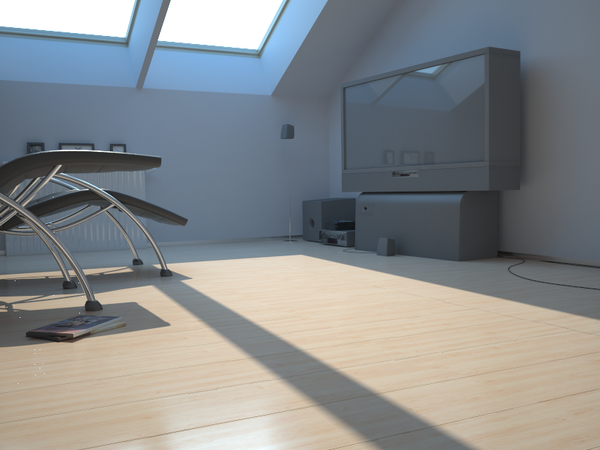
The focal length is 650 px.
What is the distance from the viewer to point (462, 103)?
4538 millimetres

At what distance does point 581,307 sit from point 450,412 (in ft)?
4.96

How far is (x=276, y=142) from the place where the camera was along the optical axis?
22.2 ft

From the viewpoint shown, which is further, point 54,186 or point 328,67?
point 328,67

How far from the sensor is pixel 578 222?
4211 millimetres

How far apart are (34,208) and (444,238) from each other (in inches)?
108

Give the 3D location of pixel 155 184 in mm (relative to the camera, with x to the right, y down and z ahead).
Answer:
(-1377, -386, 6221)

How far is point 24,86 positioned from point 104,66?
0.76 m

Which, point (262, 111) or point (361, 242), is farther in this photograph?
point (262, 111)

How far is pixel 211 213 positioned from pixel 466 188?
2838 mm

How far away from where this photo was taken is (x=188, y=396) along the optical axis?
5.41 ft

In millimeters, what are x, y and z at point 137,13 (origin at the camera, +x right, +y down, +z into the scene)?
(-1476, -1919, 5922)

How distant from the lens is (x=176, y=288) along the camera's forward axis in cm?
350

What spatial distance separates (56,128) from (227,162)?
1.63m

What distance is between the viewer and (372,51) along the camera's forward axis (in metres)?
6.25

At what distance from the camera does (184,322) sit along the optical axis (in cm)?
259

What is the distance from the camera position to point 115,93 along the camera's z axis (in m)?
6.02

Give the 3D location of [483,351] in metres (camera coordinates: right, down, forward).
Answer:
(0.58, 0.40, 2.05)

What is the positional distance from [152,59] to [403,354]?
200 inches

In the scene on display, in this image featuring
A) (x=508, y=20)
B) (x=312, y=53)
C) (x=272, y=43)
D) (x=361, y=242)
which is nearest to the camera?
(x=508, y=20)

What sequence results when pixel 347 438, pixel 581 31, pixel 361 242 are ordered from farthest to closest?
1. pixel 361 242
2. pixel 581 31
3. pixel 347 438

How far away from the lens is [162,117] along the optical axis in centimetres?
623

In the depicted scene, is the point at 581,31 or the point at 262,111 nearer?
the point at 581,31
